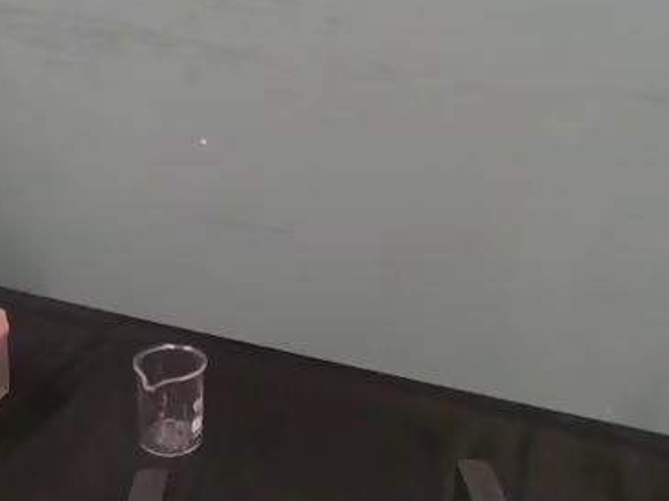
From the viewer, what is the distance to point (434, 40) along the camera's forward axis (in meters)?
0.67

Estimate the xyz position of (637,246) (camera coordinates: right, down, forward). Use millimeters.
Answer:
(282, -4, 697)

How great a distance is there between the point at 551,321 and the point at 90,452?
1.652 ft

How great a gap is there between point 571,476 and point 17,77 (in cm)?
70.6

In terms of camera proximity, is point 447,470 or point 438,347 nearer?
point 447,470

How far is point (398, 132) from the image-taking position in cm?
71.2

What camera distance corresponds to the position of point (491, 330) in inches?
30.12

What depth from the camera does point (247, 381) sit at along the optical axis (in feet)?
1.51

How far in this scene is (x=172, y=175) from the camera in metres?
0.79

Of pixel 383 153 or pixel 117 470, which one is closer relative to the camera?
pixel 117 470

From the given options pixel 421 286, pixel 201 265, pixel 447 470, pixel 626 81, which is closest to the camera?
pixel 447 470

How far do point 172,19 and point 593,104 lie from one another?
1.368ft

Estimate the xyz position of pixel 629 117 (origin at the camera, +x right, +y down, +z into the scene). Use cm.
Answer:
(26.0, -11.8, 65.7)

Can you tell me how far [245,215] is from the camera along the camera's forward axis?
788mm

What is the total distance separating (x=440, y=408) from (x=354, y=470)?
3.25 inches

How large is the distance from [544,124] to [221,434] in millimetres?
432

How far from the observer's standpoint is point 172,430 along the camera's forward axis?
1.255 ft

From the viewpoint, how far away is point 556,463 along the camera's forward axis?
415mm

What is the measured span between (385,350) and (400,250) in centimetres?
12.3

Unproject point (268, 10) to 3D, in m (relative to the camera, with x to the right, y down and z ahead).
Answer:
(-0.065, -0.237, 0.698)

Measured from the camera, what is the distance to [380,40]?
684 millimetres

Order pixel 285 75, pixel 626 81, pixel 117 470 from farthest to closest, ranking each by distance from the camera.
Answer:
pixel 285 75 → pixel 626 81 → pixel 117 470
